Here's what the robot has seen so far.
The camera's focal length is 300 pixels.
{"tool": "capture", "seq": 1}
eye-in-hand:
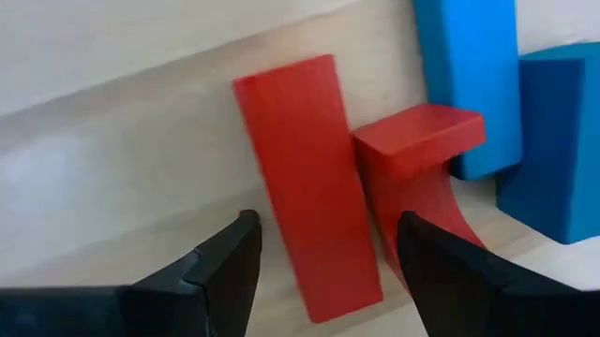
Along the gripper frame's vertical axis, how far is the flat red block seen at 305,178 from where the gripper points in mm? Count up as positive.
22
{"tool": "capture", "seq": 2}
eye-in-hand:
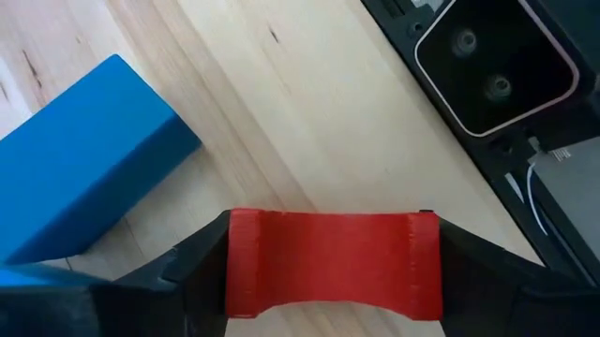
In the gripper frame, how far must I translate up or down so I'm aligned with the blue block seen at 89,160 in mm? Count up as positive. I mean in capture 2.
29
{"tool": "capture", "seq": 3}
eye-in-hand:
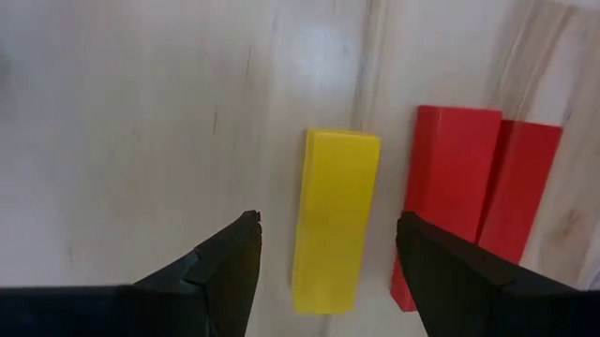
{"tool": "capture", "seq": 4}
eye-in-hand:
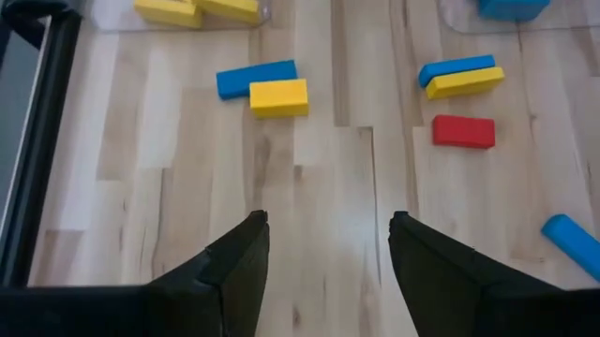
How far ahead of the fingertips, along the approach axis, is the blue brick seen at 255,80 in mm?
258
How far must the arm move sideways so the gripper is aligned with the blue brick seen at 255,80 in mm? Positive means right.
-64
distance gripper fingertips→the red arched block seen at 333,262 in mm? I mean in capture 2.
22
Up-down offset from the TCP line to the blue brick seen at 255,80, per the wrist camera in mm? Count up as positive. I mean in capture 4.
36
